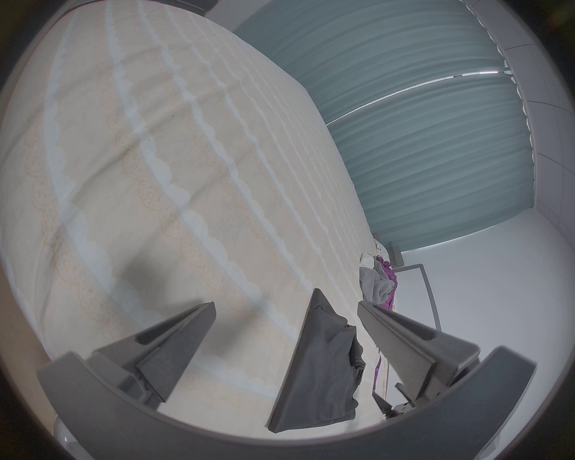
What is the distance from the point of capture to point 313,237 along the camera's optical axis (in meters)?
0.292

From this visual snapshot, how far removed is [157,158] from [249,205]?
0.107 metres

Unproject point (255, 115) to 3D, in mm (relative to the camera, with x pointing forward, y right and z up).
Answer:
(238, -57, 206)

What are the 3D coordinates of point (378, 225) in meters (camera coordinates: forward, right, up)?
(1.662, 1.066, 0.059)

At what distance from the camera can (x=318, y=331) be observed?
0.204m

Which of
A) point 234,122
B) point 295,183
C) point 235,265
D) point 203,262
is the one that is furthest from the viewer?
point 295,183

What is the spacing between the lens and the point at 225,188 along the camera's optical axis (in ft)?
0.509

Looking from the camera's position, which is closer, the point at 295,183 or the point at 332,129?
the point at 295,183

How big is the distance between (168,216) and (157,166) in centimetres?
4.5

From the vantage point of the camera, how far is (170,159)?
0.358 feet

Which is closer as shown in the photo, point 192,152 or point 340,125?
point 192,152

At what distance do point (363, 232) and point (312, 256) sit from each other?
749 mm

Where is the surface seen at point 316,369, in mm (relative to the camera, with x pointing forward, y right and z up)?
(172, 41, -196)

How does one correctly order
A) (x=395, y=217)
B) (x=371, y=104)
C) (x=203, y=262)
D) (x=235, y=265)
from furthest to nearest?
1. (x=395, y=217)
2. (x=371, y=104)
3. (x=235, y=265)
4. (x=203, y=262)

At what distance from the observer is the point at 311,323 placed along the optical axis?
19.9 cm

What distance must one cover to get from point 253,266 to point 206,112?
0.637 ft

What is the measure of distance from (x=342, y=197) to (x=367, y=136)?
3.582 feet

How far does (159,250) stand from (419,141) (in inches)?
71.45

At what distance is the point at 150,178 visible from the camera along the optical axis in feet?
0.306

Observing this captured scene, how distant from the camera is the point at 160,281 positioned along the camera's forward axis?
0.086 meters

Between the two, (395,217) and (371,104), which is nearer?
(371,104)

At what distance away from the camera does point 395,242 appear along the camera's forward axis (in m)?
1.683

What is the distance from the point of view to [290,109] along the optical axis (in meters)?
0.419
